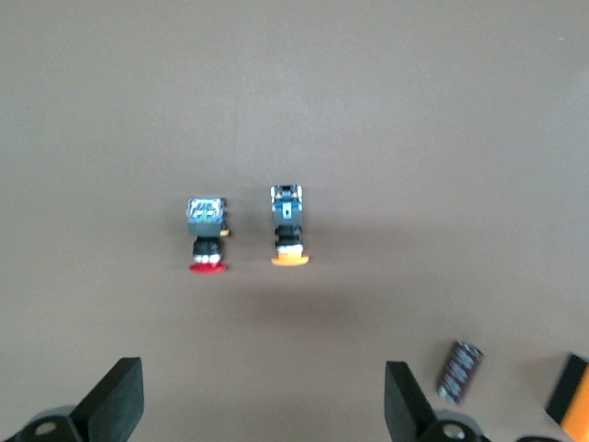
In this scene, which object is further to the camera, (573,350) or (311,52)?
(573,350)

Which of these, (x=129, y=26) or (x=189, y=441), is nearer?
(x=129, y=26)

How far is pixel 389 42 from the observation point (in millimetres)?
422

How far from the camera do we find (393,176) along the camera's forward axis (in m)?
0.44

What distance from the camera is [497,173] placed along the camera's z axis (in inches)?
17.31

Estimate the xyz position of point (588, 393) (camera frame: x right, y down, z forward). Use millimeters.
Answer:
(306, 179, 429)

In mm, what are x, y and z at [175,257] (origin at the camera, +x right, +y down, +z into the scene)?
(-129, 40, 453)

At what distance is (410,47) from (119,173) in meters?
0.33

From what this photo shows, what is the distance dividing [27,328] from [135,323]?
123 millimetres

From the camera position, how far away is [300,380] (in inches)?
18.57

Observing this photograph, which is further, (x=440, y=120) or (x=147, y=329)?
(x=147, y=329)

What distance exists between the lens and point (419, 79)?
427mm

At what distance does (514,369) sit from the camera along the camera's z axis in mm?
470

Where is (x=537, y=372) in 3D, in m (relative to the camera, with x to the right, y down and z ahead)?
(0.278, 0.173, 0.471)

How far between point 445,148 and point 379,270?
14.7 centimetres

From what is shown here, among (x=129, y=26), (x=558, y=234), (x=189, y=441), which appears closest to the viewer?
(x=129, y=26)

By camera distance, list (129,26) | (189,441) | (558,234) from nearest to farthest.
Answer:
(129,26), (558,234), (189,441)

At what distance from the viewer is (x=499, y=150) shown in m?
0.44

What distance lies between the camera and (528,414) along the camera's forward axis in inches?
18.81

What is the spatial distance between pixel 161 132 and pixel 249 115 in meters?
0.09

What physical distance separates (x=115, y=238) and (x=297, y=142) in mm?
222

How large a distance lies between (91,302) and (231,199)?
19.5 cm

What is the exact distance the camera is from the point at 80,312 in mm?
461
